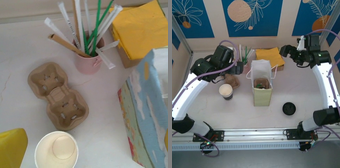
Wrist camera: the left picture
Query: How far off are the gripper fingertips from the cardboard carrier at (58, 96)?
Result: 317 mm from the fingertips.
